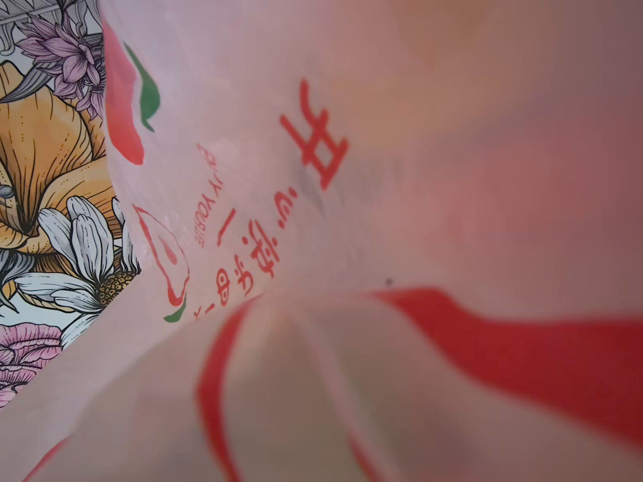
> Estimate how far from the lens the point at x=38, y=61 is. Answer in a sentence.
The point at x=38, y=61 sits 356 mm from the camera.
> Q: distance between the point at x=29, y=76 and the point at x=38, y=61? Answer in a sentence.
distance from the point at x=29, y=76 to the point at x=38, y=61 is roughly 22 mm
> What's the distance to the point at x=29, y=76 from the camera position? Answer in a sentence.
The point at x=29, y=76 sits 352 mm from the camera.
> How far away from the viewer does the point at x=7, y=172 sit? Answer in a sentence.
The distance between the lens and the point at x=7, y=172 is 350 mm.
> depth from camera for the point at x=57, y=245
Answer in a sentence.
Seen from the camera, the point at x=57, y=245 lies at a depth of 389 mm.
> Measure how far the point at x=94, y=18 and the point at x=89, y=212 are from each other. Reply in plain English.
Straight-line distance, the point at x=94, y=18 to the point at x=89, y=212: 245 mm.
